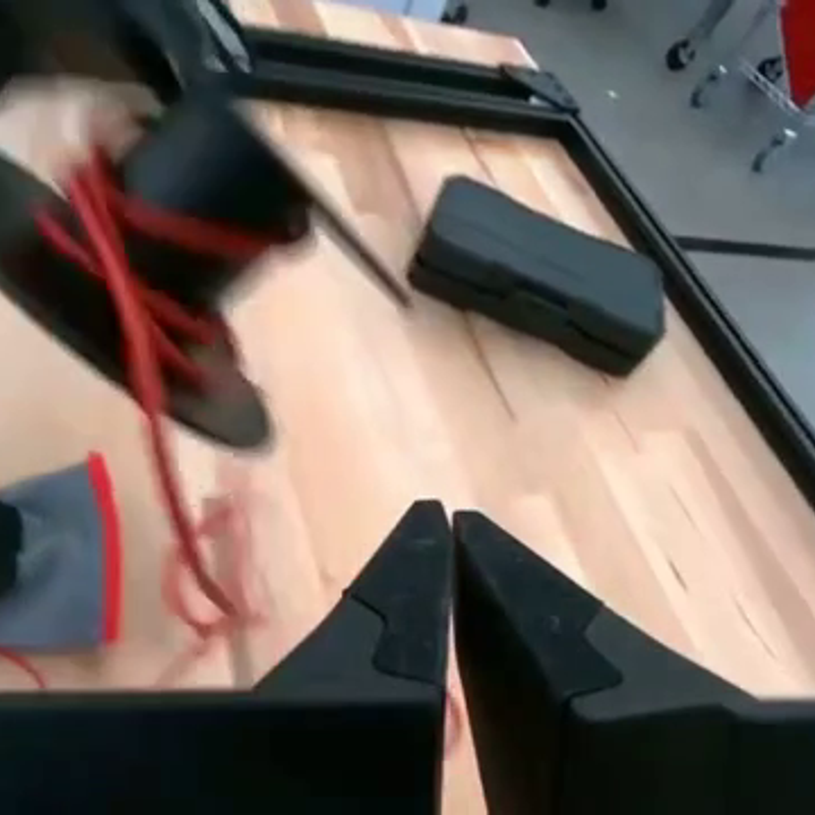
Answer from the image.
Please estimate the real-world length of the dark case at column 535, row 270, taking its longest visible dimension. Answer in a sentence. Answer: The real-world length of the dark case at column 535, row 270 comes to approximately 16 centimeters.
